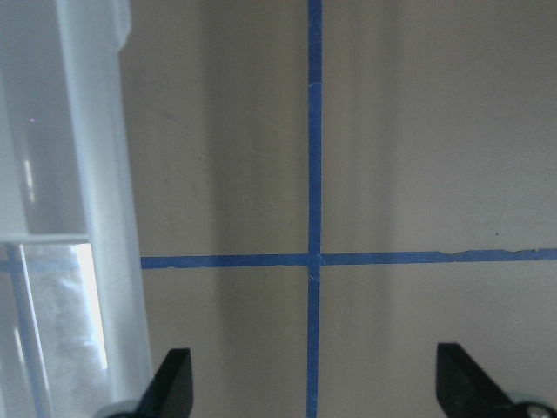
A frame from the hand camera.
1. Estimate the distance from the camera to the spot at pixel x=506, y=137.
roughly 31 centimetres
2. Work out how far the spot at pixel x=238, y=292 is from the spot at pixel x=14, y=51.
roughly 24 centimetres
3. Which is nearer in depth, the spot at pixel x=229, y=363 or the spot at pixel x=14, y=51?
the spot at pixel x=14, y=51
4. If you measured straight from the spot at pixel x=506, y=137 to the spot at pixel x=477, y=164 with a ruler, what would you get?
roughly 3 centimetres
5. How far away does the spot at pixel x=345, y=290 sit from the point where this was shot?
roughly 33 centimetres
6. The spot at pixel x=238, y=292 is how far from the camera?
roughly 33 centimetres
